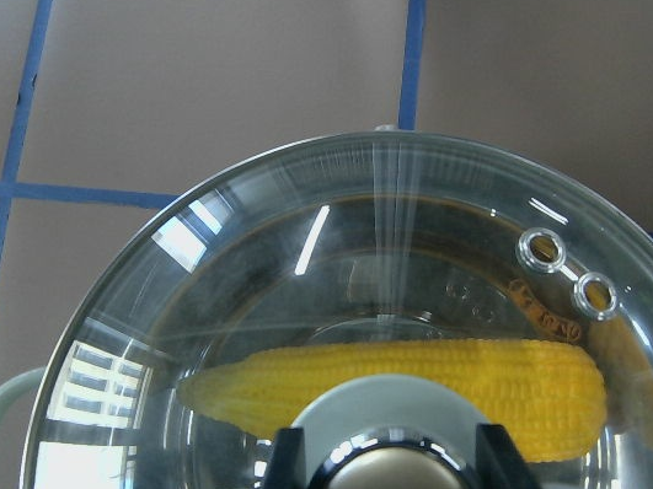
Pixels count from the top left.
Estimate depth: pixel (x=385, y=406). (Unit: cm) Around 15.4 cm.
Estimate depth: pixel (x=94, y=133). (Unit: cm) Around 36.4 cm.
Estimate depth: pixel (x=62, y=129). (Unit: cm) Around 36.6 cm.
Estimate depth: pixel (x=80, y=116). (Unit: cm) Around 36.7 cm.
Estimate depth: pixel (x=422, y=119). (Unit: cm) Around 34.6 cm.
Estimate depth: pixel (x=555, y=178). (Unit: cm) Around 20.0 cm.
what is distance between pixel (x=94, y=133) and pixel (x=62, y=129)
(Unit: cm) Around 2.1 cm.
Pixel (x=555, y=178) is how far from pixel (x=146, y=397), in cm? Around 17.5 cm.
